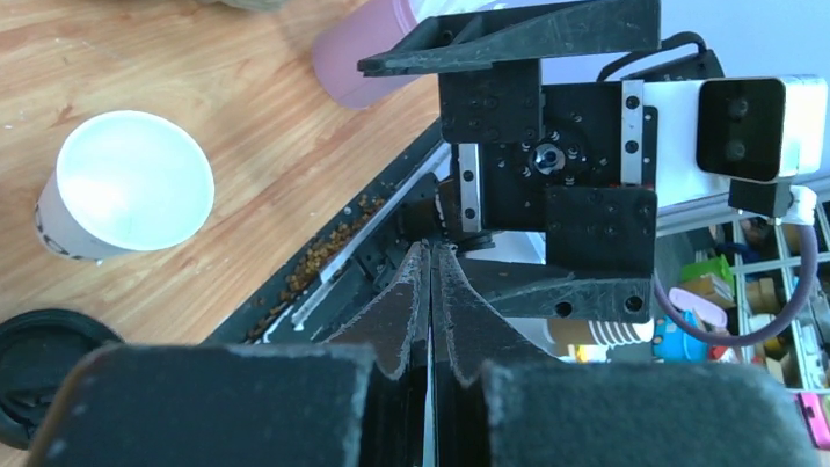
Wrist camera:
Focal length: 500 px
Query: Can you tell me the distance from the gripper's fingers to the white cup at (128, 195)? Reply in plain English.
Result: Right now, the white cup at (128, 195) is 11 inches from the gripper tips.
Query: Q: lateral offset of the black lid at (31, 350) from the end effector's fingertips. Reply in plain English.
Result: Seen from the wrist camera, the black lid at (31, 350) is offset from the fingertips by 10 inches to the left.
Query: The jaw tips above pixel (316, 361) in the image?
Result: Yes.
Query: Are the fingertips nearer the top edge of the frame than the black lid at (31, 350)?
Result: Yes.
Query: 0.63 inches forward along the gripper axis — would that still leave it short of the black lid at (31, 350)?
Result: yes
